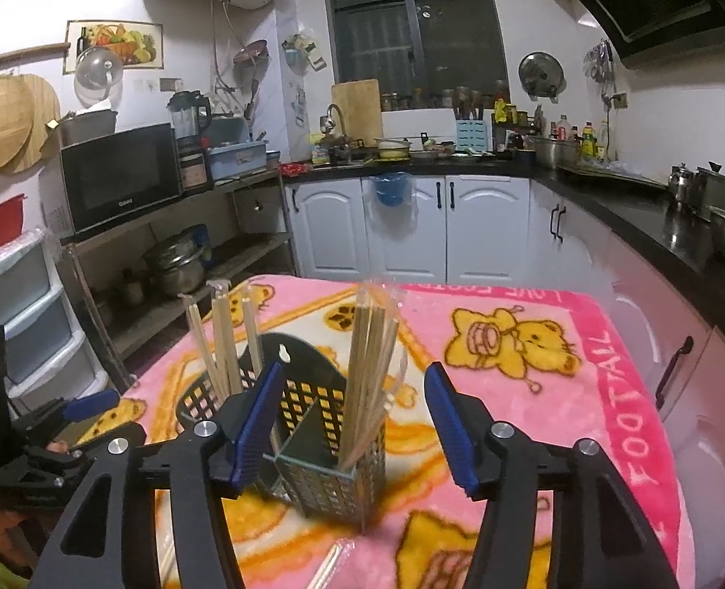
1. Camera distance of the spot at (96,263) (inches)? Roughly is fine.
36 inches
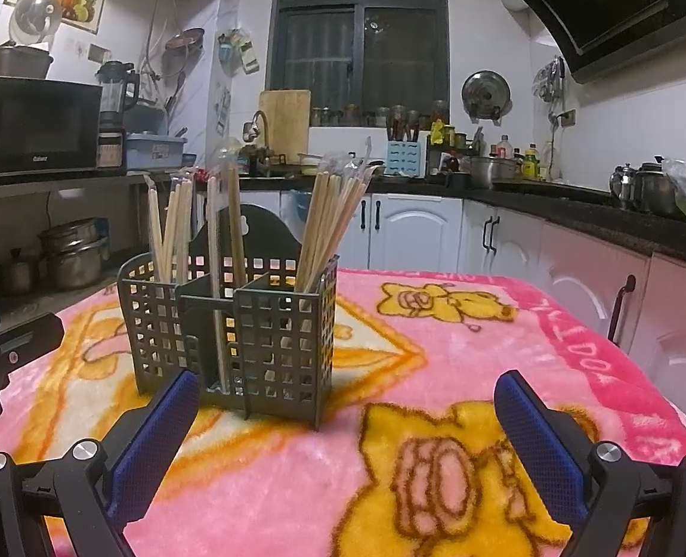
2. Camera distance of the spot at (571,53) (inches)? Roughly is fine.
44 inches
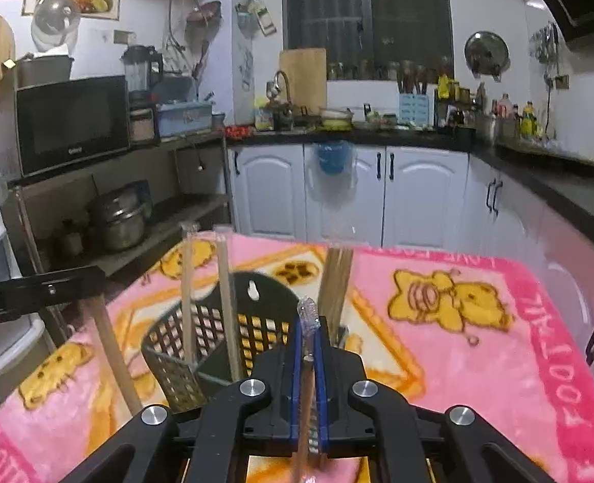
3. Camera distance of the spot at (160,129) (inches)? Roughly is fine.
48 inches
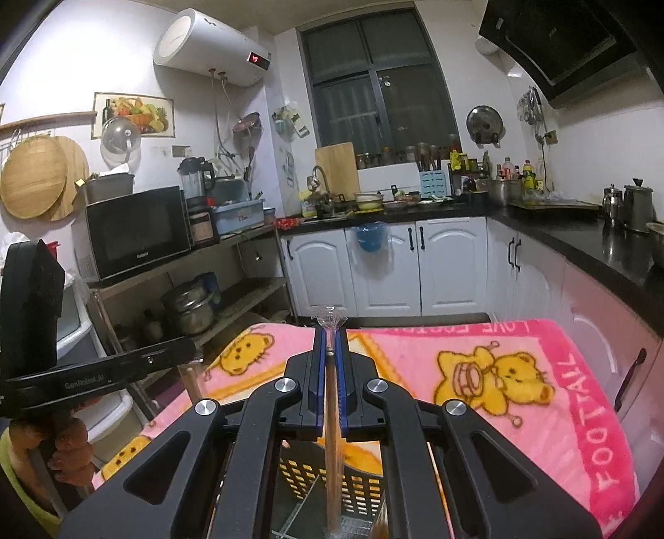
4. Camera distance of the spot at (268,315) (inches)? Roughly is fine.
61 inches
